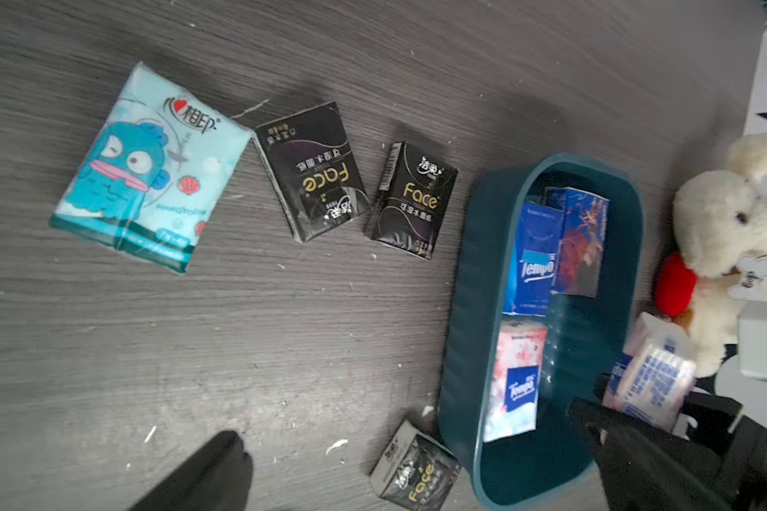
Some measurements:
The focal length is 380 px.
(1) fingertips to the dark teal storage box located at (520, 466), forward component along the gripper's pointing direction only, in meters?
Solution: about 0.136 meters
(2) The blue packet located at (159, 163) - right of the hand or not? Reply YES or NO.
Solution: NO
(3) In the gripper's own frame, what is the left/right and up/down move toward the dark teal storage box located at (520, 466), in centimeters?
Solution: right: 8.4 centimeters and down: 20.9 centimeters
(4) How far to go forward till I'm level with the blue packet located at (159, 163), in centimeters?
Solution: about 10.2 centimeters
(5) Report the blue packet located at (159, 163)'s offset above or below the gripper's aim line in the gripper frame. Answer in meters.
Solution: up: 0.040 meters
